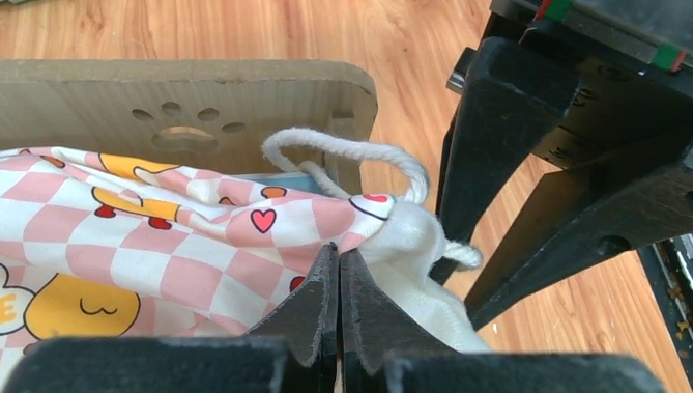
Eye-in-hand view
From this vantage point, how far off is point 339,219? Reply in plain English.
=> Around 14 cm.
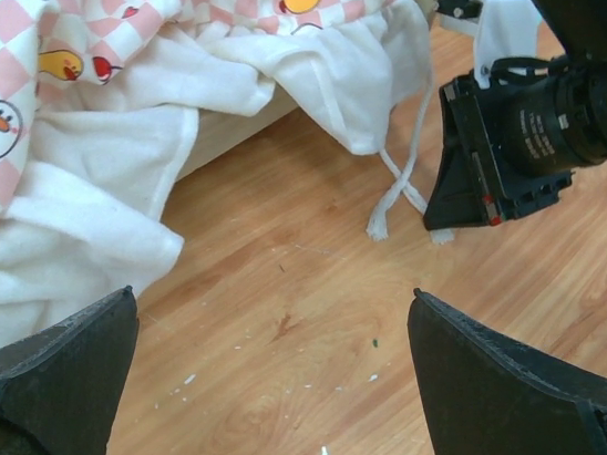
From this vantage point, how far off is point 307,78? Reply in plain English.
=> Around 29 cm.
